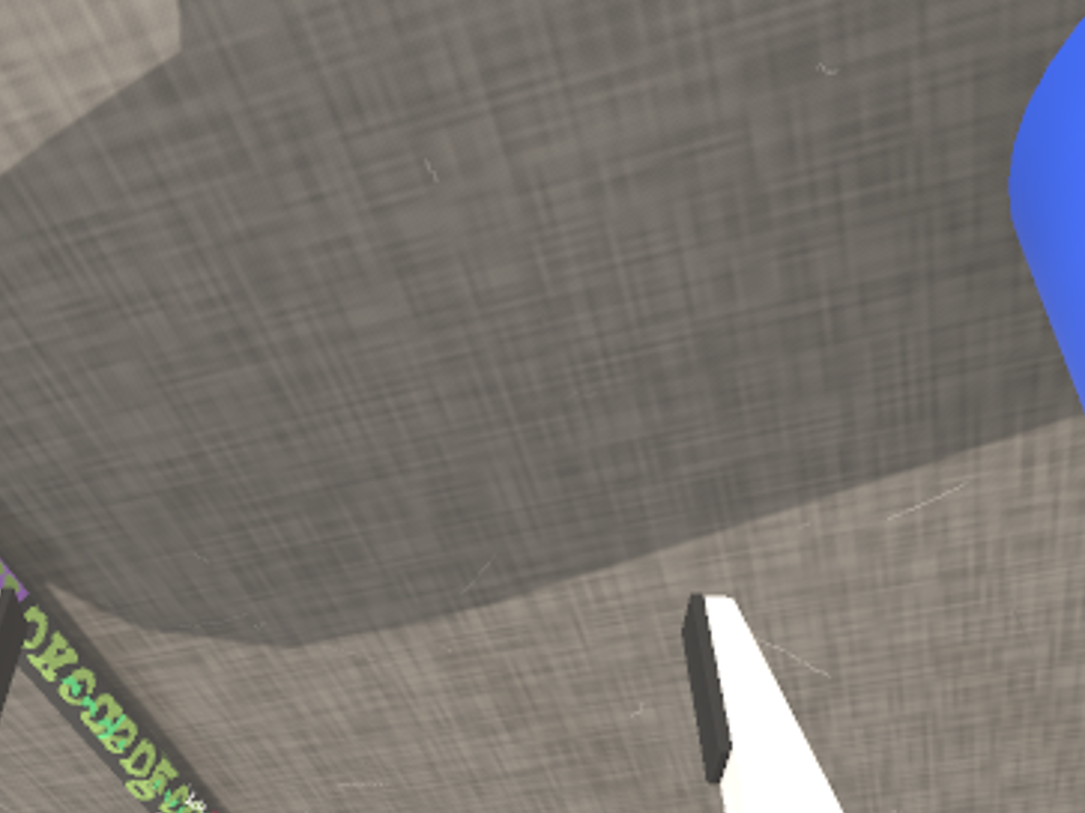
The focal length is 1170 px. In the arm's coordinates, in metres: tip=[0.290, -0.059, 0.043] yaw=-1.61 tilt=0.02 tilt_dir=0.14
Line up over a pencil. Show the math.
Pencil: at (67, 674)
Spot straight below the gripper: (369, 401)
Offset right in the picture ~ -0.049 m
Offset up in the picture ~ -0.050 m
Picture right, in the arm's axes = (cos(yaw), sin(yaw)) = (cos(-1.61), sin(-1.61)) = (-0.039, -0.999)
Picture up, in the arm's axes = (-sin(yaw), cos(yaw)) = (0.999, -0.039)
Move = offset right * picture right + offset up * picture up = -0.049 * (-0.039, -0.999) + (-0.050) * (0.999, -0.039) = (-0.048, 0.051) m
Target = tip + move = (0.290, -0.059) + (-0.048, 0.051) = (0.242, -0.008) m
Distance to move = sqrt((-0.048)**2 + 0.051**2) = 0.070 m
Already lined up (within 0.02 m)? 0.070 >= 0.02, so no
